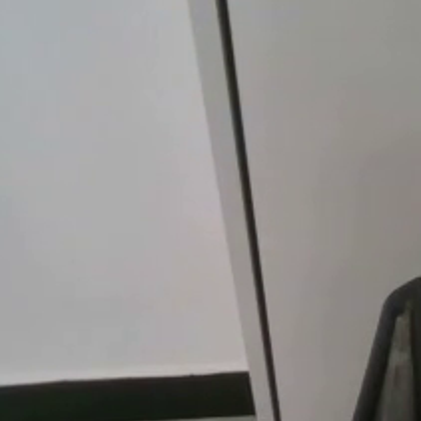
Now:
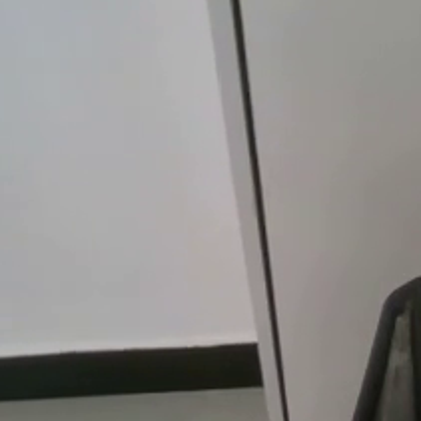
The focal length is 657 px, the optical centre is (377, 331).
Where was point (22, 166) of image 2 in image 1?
[5, 191]
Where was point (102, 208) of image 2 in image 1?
[90, 234]
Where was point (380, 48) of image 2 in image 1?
[386, 95]
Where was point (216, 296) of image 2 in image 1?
[211, 324]
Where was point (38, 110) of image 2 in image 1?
[21, 134]
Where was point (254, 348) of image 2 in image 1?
[246, 374]
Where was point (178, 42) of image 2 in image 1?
[169, 63]
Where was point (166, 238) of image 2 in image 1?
[158, 265]
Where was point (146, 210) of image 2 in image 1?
[137, 236]
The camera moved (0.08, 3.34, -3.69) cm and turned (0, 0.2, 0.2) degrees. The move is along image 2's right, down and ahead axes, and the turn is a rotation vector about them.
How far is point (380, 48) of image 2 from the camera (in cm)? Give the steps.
Match in image 1: (386, 95)
Lens distortion: small
Corrected for the turn = (386, 95) rotated by (0, -0.2, -0.2) degrees = (383, 95)
Parallax in y = 95 - 48 = 47 px
Pixels from centre = 95 - 331 = -236 px
Depth = (focal length · move down - pixels from centre · move ahead) / parallax = (657 · 3.34 - (-236) · (-3.69)) / 47 = (2194.38 - 870.84) / 47 = 1323.54 / 47 = 28.2 cm
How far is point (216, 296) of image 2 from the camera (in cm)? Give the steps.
Match in image 1: (211, 324)
Lens distortion: small
Corrected for the turn = (211, 324) rotated by (0, -0.2, -0.2) degrees = (209, 325)
Parallax in y = 325 - 296 = 29 px
Pixels from centre = 325 - 331 = -6 px
Depth = (focal length · move down - pixels from centre · move ahead) / parallax = (657 · 3.34 - (-6) · (-3.69)) / 29 = (2194.38 - 22.14) / 29 = 2172.24 / 29 = 74.9 cm
